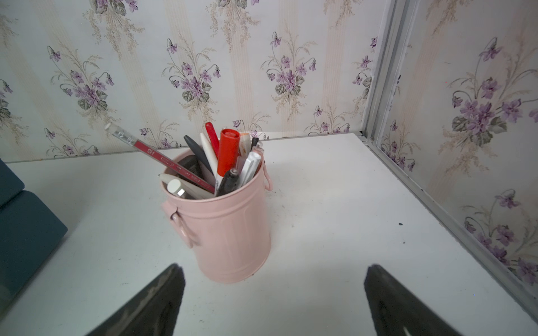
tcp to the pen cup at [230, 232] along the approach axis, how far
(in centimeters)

Close to 6.2 cm.

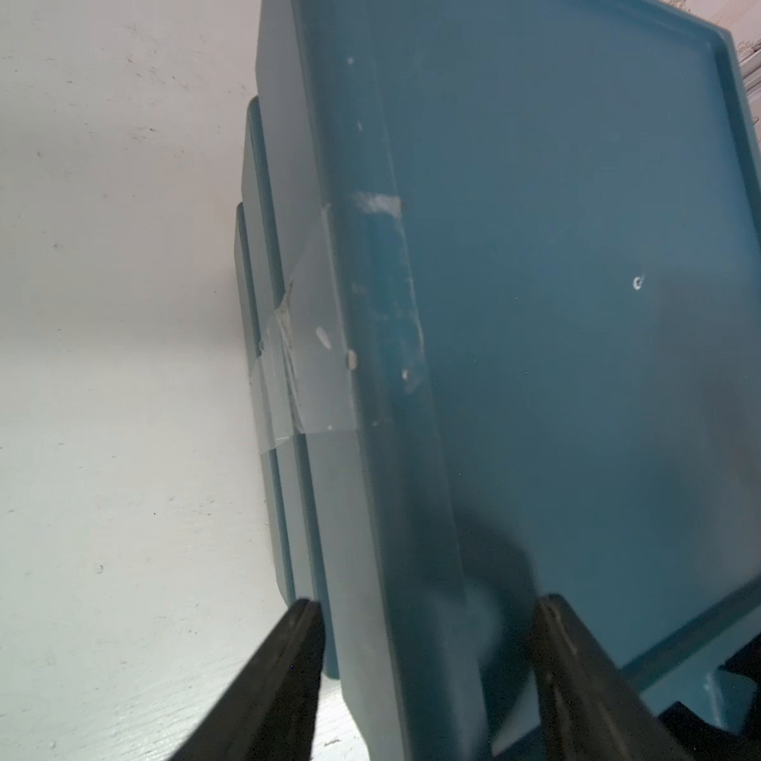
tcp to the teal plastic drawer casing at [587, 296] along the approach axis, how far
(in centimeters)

Close to 6.5 cm.

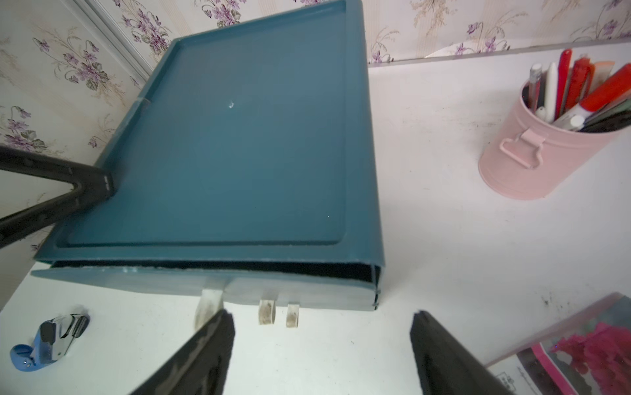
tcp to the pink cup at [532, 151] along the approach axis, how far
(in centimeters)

Close to 16.9 cm.

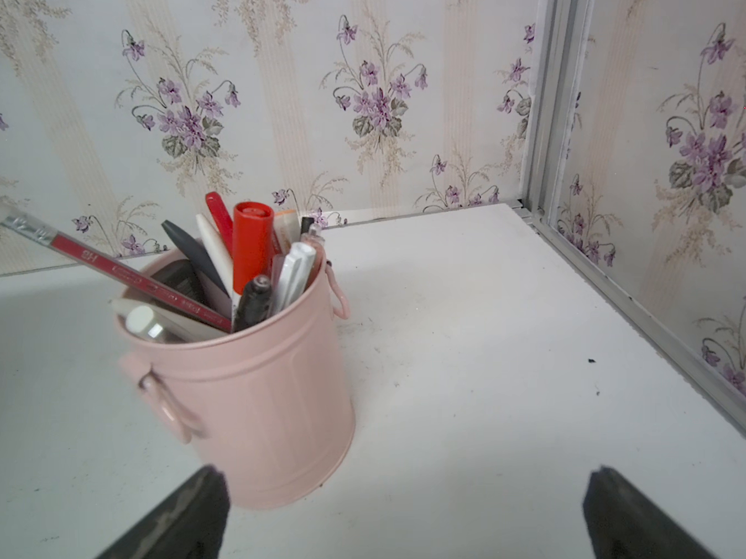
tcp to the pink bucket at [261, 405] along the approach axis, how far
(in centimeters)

Close to 6.2 cm.

